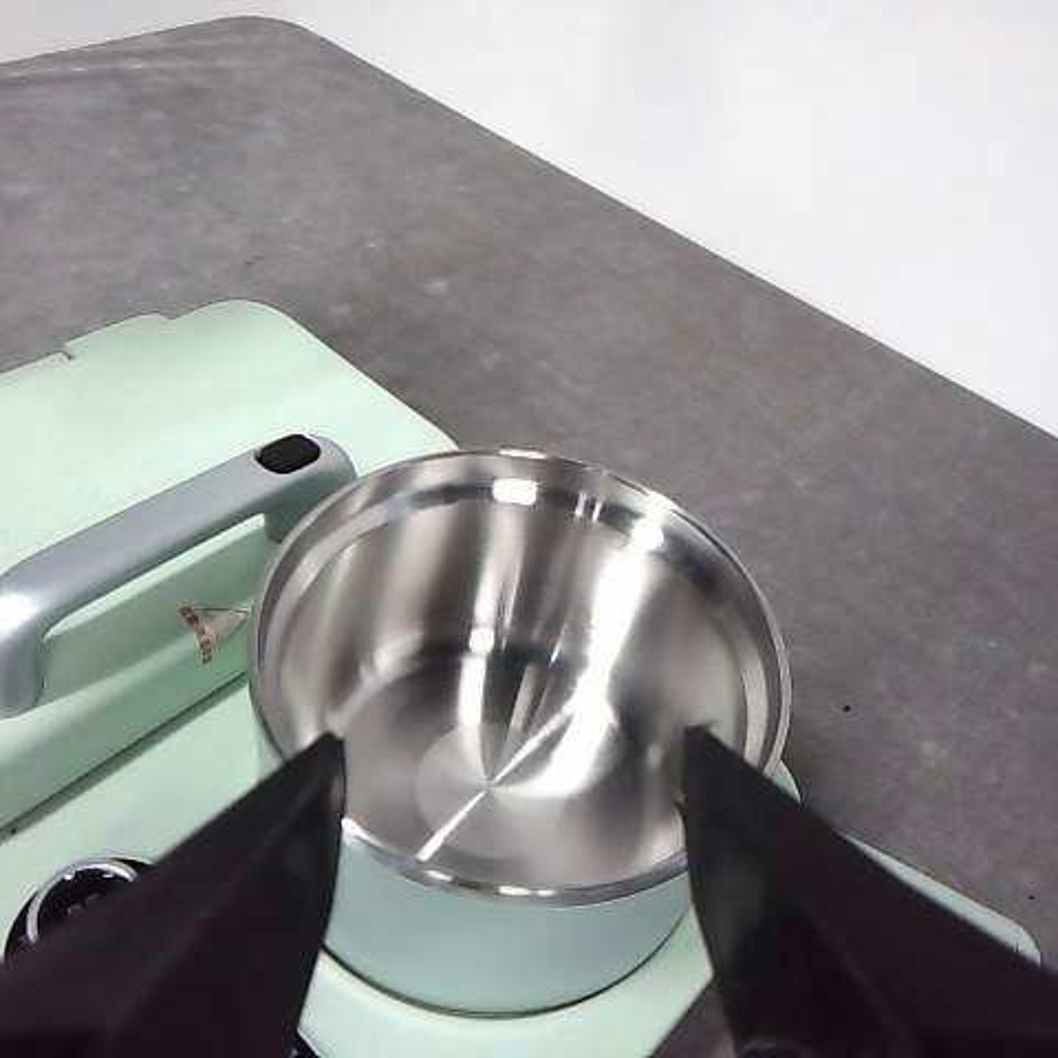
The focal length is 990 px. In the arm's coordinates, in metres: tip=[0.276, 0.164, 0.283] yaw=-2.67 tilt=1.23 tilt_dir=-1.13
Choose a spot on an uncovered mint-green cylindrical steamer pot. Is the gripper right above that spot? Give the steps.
Uncovered mint-green cylindrical steamer pot: pixel (516, 664)
Spot straight below the gripper: below the picture
Error right in the picture ≈ 0.019 m
Error up in the picture ≈ 0.170 m
Picture right, in the arm's axes = (cos(yaw), sin(yaw)) = (cos(-2.67), sin(-2.67)) = (-0.891, -0.454)
Picture up, in the arm's axes = (-sin(yaw), cos(yaw)) = (0.454, -0.891)
Move = error right × picture right + error up × picture up = 0.019 × (-0.891, -0.454) + 0.170 × (0.454, -0.891) = (0.060, -0.160) m
Target = tip + move = (0.276, 0.164) + (0.060, -0.160) = (0.336, 0.004) m
Distance to move = √(0.060² + (-0.160)²) = 0.171 m
Lined up (within 0.02 m)? 0.171 ≥ 0.02, so no
